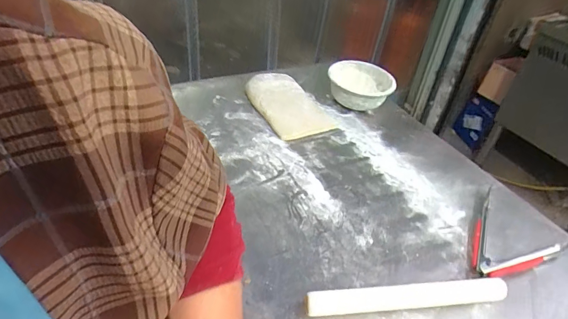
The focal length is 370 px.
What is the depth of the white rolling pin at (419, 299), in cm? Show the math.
Endpoints: (306, 305), (507, 288)
Real size ≈ 28.5 cm
Apparent size = sqrt((507 - 306)^2 + (305 - 288)^2) = 202 px
Depth = focal length * real size / apparent size = 370 * 28.5 / 202 = 52.2 cm
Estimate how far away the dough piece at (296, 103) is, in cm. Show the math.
Endpoints: (254, 75), (314, 134)
Real size ≈ 20.6 cm
Apparent size = sqrt((314 - 254)^2 + (134 - 75)^2) = 84 px
Depth = focal length * real size / apparent size = 370 * 20.6 / 84 = 90.7 cm
